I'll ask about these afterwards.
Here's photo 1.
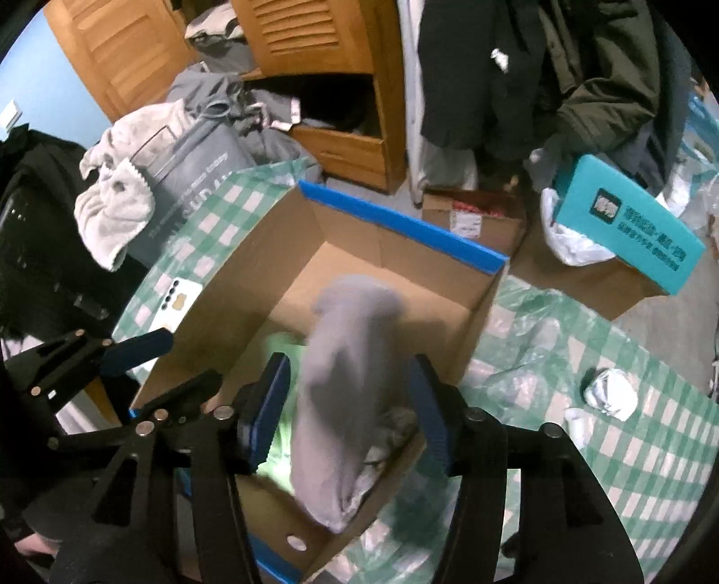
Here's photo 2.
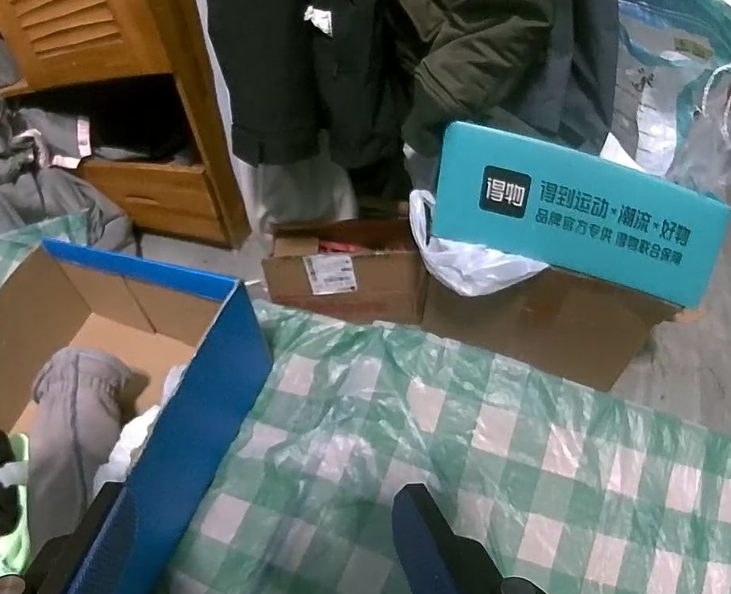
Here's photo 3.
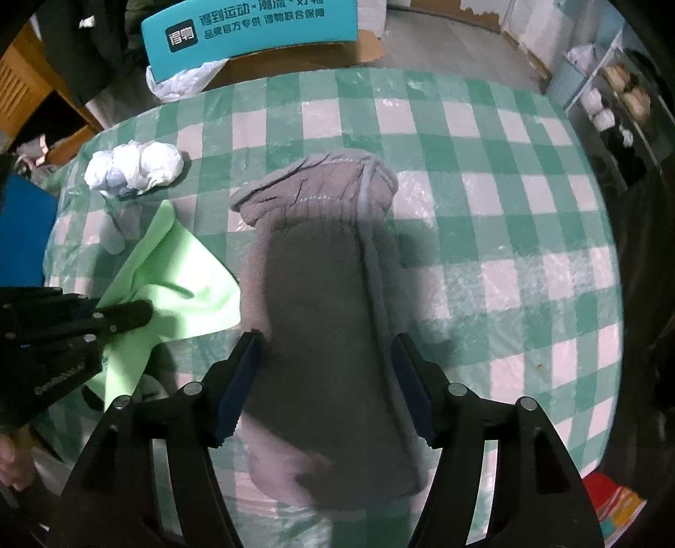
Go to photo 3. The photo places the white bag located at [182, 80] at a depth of 29 cm.
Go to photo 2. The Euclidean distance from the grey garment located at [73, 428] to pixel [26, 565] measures 13 cm.
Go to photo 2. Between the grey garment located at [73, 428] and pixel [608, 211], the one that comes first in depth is the grey garment located at [73, 428].
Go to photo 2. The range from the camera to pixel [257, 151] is 60 cm.
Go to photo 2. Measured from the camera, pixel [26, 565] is 27 cm away.
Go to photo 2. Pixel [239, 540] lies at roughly 30 cm from the camera.
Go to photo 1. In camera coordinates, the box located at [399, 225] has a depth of 24 cm.
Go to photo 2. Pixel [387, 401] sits 35 cm from the camera.
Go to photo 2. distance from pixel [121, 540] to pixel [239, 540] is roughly 24 cm
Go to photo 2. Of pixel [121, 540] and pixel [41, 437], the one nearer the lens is pixel [121, 540].
